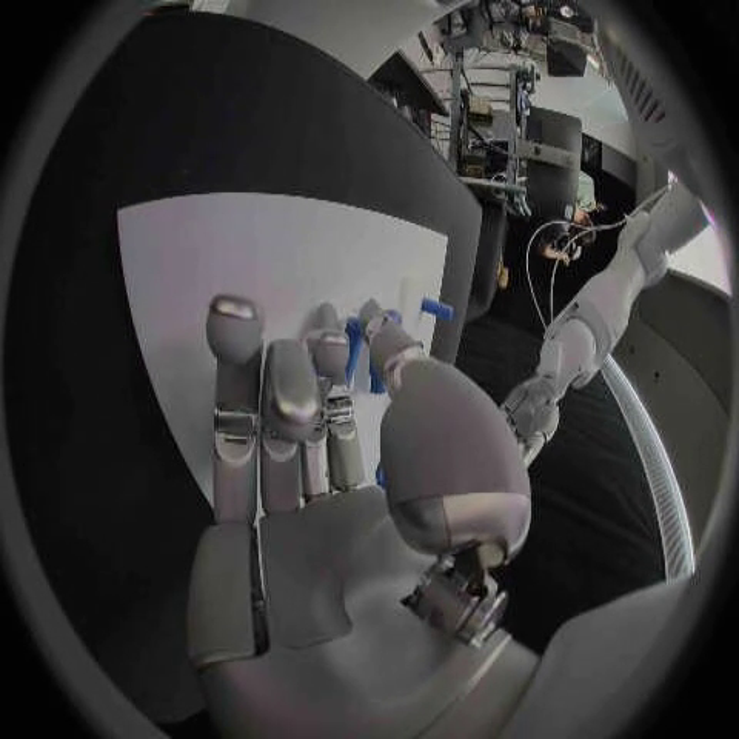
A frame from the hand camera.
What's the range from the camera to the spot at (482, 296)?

1345 mm

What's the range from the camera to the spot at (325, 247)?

131 mm

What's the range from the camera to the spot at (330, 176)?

118 mm

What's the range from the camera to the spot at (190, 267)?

69 mm

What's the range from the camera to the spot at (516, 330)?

2284 mm

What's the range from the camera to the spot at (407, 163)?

177 mm

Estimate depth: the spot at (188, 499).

95 mm

